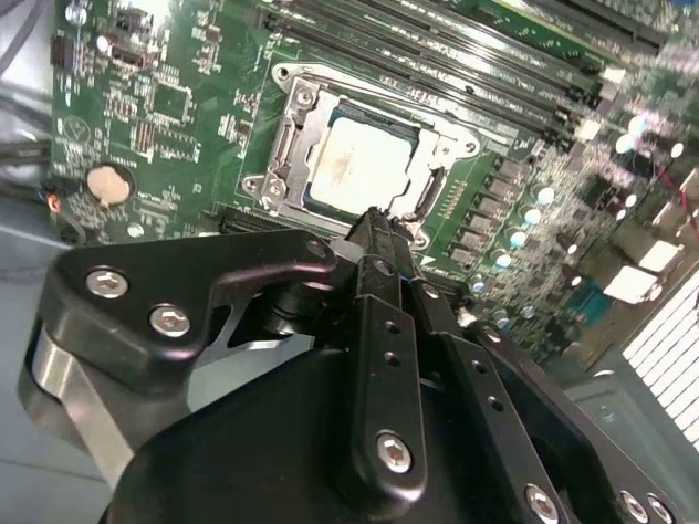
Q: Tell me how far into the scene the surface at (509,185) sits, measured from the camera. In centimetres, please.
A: 21.6 cm
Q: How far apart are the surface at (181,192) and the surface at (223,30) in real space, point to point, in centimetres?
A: 8.0 cm
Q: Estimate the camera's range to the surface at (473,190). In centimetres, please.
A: 22.3 cm
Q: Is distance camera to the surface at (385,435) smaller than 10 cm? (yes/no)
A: yes
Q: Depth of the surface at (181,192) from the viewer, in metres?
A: 0.223 m
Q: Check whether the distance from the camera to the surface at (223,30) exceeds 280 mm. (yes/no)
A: no
